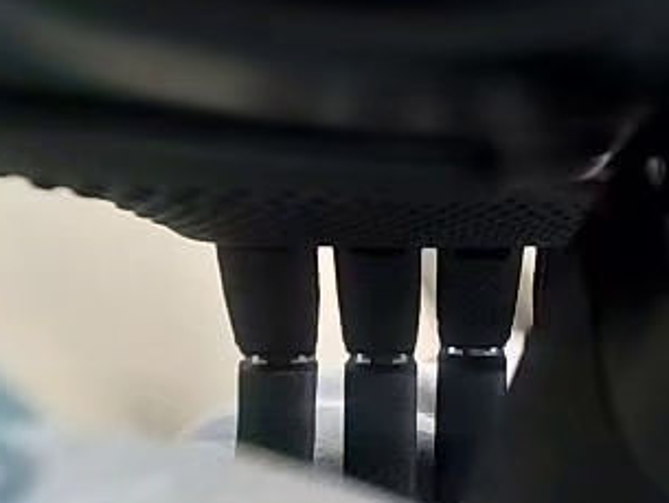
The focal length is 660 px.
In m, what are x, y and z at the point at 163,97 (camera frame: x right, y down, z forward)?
(-0.015, -0.014, 0.068)

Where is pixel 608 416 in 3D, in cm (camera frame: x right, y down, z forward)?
(2.8, 1.7, 6.3)

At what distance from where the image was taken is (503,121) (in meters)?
0.062

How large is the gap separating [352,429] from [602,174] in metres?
0.082

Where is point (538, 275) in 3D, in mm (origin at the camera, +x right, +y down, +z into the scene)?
(26, 3, 82)

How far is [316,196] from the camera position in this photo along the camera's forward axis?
0.077 m

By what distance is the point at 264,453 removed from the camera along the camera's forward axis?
125 mm

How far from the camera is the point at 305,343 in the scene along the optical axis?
0.133 meters

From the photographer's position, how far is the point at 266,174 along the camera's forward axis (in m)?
0.073

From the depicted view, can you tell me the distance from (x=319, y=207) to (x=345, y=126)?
16 mm

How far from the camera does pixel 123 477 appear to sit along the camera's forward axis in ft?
0.402

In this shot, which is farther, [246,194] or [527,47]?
[246,194]

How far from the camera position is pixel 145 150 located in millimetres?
73

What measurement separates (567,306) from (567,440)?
1.4 centimetres

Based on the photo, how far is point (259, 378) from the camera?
0.428 ft

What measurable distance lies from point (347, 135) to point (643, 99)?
0.091ft

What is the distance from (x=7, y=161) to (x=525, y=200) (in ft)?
0.168

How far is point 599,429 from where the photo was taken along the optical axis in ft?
0.208
